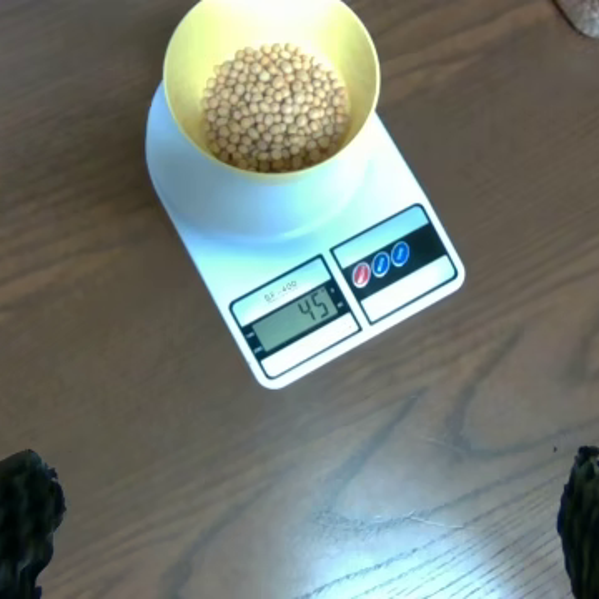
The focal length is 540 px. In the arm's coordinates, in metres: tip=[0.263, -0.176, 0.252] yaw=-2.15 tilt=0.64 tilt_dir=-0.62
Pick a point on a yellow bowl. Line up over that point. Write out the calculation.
Yellow bowl: pixel (217, 35)
Where the gripper would land: (301, 425)
Offset right in the image ≈ -0.055 m
Offset up in the image ≈ 0.230 m
Image right, in the arm's axes = (cos(yaw), sin(yaw)) = (cos(-2.15), sin(-2.15)) = (-0.547, -0.837)
Image up, in the arm's axes = (-sin(yaw), cos(yaw)) = (0.837, -0.547)
Move = offset right × image right + offset up × image up = -0.055 × (-0.547, -0.837) + 0.230 × (0.837, -0.547) = (0.223, -0.080) m
New position = tip + move = (0.263, -0.176) + (0.223, -0.080) = (0.486, -0.256) m
Length of the move = √(0.223² + (-0.080)²) = 0.237 m
Already lined up (within 0.02 m)? 0.237 ≥ 0.02, so no
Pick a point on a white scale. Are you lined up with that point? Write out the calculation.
White scale: pixel (316, 290)
Where the gripper would land: (301, 425)
Offset right in the image ≈ 0.008 m
Offset up in the image ≈ 0.084 m
Image right, in the arm's axes = (cos(yaw), sin(yaw)) = (cos(-2.15), sin(-2.15)) = (-0.547, -0.837)
Image up, in the arm's axes = (-sin(yaw), cos(yaw)) = (0.837, -0.547)
Move = offset right × image right + offset up × image up = 0.008 × (-0.547, -0.837) + 0.084 × (0.837, -0.547) = (0.066, -0.053) m
New position = tip + move = (0.263, -0.176) + (0.066, -0.053) = (0.329, -0.229) m
Length of the move = √(0.066² + (-0.053)²) = 0.085 m
Lined up (within 0.02 m)? 0.085 ≥ 0.02, so no
